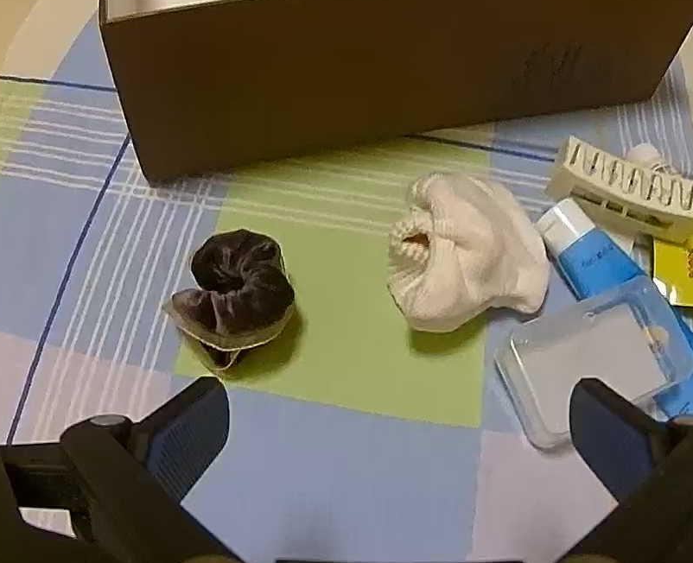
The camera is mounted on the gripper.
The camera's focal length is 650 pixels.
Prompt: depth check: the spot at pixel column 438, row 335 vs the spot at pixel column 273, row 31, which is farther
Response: spot at pixel column 438, row 335

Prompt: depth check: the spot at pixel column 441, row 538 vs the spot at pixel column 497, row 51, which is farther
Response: spot at pixel column 497, row 51

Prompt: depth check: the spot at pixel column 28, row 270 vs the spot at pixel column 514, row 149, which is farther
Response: spot at pixel column 514, row 149

